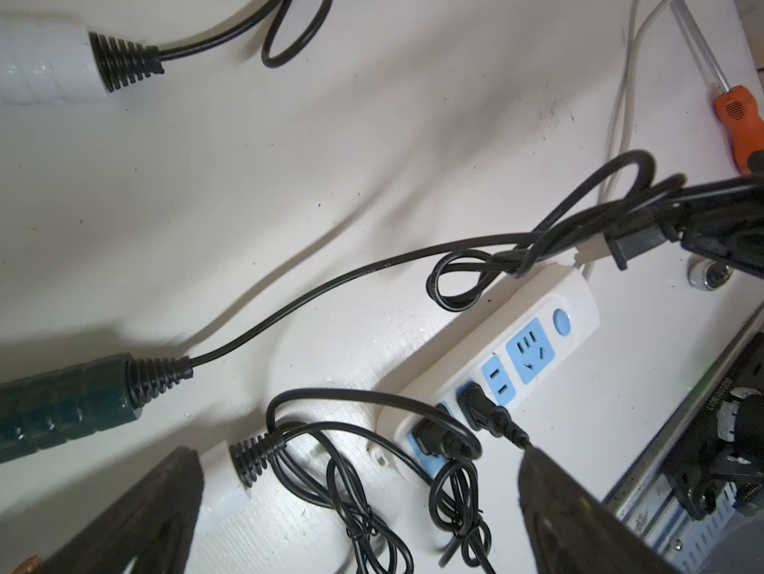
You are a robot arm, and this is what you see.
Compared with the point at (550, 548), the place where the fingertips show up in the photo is higher.
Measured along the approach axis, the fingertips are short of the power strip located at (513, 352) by 0.124 m.
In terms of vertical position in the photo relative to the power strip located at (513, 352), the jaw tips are further down.
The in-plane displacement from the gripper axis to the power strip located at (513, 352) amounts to 0.108 m right and 0.063 m down.
